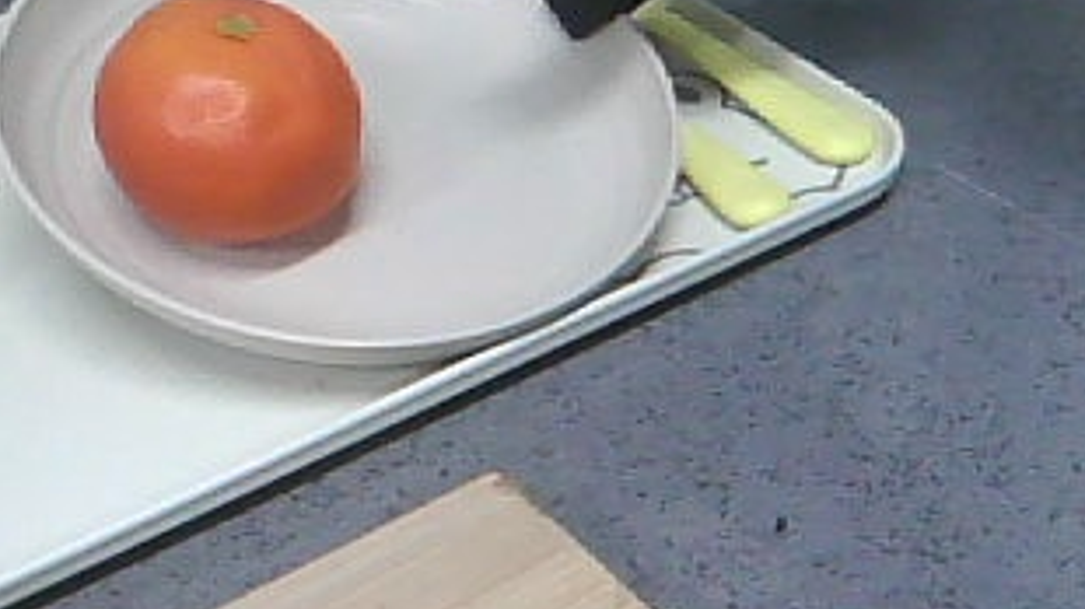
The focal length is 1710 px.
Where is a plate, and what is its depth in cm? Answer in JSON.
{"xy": [519, 145], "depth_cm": 55.0}
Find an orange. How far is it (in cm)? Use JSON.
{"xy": [225, 110], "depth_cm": 46.9}
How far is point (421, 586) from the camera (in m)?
0.40
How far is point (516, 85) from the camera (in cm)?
56.2
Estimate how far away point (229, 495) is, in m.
0.43
